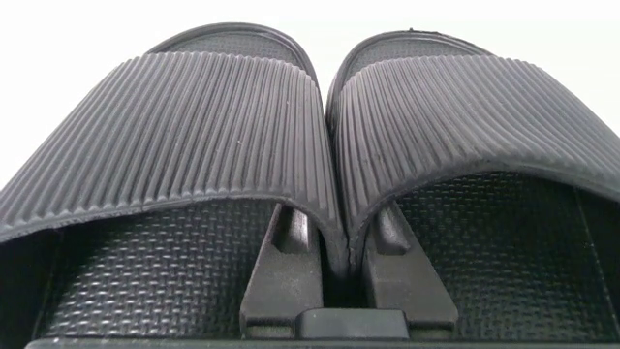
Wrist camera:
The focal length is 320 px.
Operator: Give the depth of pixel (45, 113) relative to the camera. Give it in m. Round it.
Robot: 0.23
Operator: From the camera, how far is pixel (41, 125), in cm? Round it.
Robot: 23
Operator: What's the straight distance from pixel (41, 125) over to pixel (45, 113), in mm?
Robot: 10
